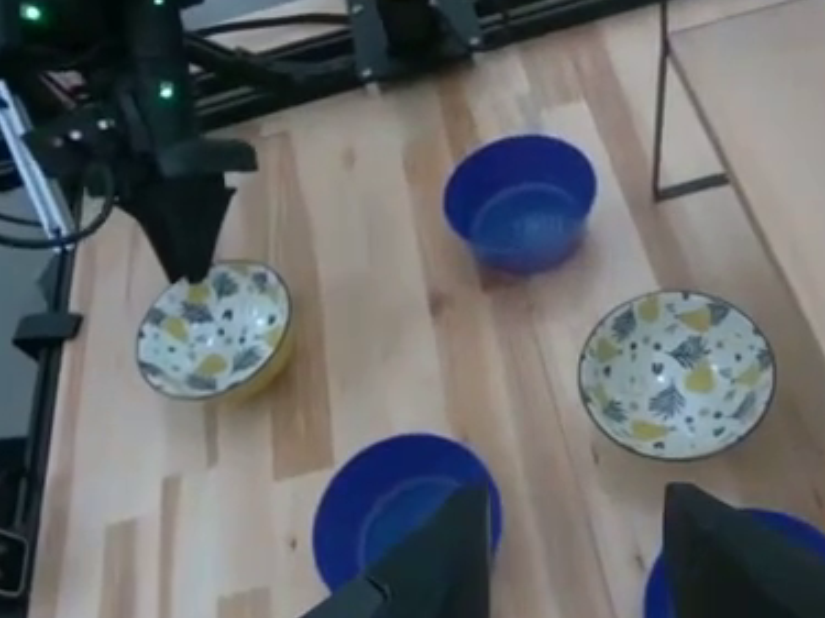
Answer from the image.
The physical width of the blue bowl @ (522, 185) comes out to 0.111 m.
